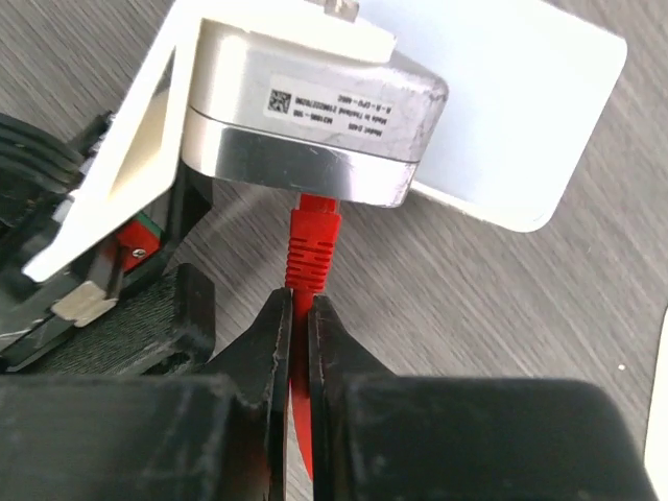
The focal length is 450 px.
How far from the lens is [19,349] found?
0.09 meters

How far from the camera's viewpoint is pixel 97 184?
7.4cm

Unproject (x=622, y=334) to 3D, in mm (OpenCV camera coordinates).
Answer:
(120, 35, 194)

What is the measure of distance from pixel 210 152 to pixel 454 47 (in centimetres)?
10.7

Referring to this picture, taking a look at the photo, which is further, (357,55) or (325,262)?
(325,262)

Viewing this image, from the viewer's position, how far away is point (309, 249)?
0.12m

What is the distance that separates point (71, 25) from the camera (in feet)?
0.52

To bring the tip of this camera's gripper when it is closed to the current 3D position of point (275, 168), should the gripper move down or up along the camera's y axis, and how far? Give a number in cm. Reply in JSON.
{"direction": "up", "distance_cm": 3.2}

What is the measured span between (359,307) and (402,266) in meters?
0.02

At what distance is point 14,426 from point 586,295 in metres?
0.20

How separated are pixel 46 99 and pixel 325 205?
12.1 centimetres

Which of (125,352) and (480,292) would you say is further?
(480,292)

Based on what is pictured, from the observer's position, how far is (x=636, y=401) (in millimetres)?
199

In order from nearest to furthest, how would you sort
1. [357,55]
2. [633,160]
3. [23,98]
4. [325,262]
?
[357,55]
[325,262]
[23,98]
[633,160]

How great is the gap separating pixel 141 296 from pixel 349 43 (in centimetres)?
6.7

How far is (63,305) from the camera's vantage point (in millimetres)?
80

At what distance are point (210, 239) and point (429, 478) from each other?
0.506 feet

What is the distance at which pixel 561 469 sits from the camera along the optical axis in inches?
1.23

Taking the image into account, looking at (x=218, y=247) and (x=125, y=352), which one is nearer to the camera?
(x=125, y=352)

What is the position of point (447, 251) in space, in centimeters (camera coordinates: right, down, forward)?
(4.5, 0.0, 18.2)

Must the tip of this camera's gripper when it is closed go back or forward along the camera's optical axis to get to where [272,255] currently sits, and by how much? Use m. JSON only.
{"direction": "forward", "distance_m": 0.027}

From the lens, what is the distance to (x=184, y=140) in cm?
7.7

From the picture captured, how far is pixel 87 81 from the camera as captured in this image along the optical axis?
0.16 metres

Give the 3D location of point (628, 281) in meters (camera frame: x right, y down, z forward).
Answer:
(0.121, 0.013, 0.190)

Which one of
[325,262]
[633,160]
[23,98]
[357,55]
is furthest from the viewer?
[633,160]

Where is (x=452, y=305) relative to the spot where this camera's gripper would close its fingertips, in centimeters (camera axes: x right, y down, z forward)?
(5.9, 0.5, 3.7)

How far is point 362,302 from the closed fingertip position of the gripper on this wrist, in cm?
4.0
